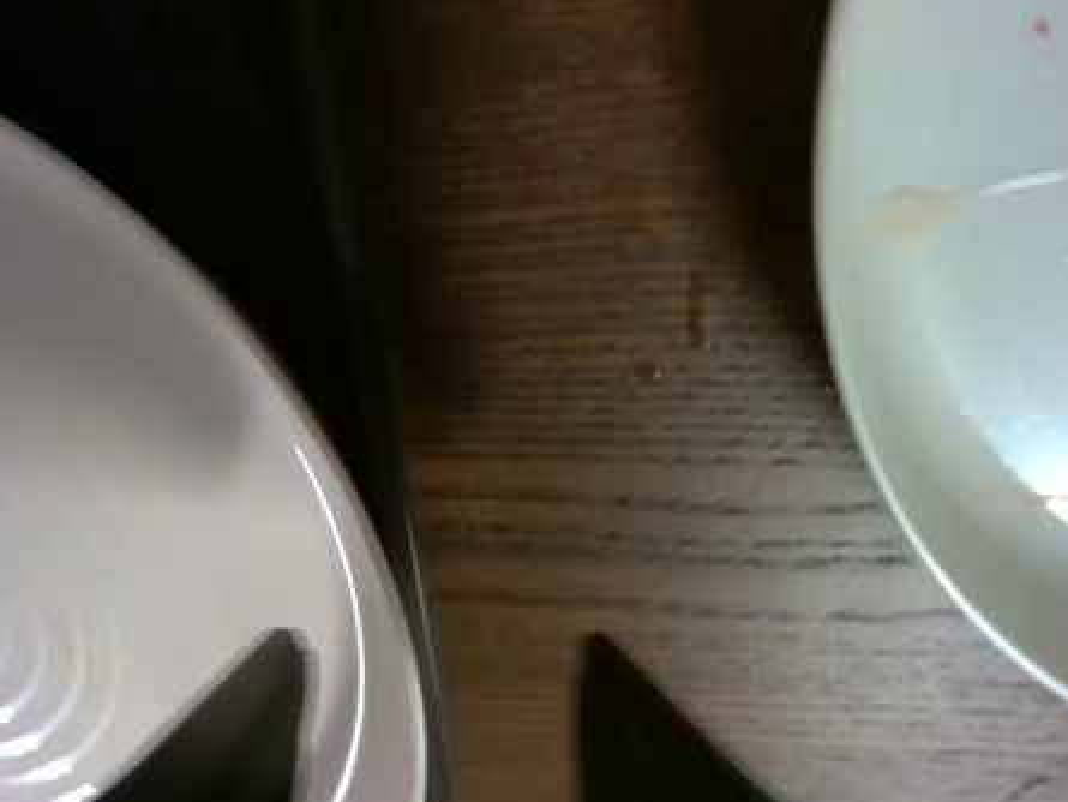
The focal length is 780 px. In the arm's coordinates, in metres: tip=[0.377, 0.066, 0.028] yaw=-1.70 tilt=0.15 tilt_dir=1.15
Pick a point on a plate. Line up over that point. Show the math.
Plate: pixel (18, 507)
Where the gripper would land: (468, 507)
Offset right in the picture ≈ -0.083 m
Offset up in the picture ≈ -0.007 m
Picture right, in the arm's axes = (cos(yaw), sin(yaw)) = (cos(-1.70), sin(-1.70)) = (-0.129, -0.992)
Picture up, in the arm's axes = (-sin(yaw), cos(yaw)) = (0.992, -0.129)
Move = offset right · picture right + offset up · picture up = -0.083 · (-0.129, -0.992) + (-0.007) · (0.992, -0.129) = (0.004, 0.083) m
Goal = tip + move = (0.377, 0.066) + (0.004, 0.083) = (0.381, 0.149) m
Distance to move = √(0.004² + 0.083²) = 0.083 m
Lined up to begin with (within 0.02 m)? 0.083 ≥ 0.02, so no
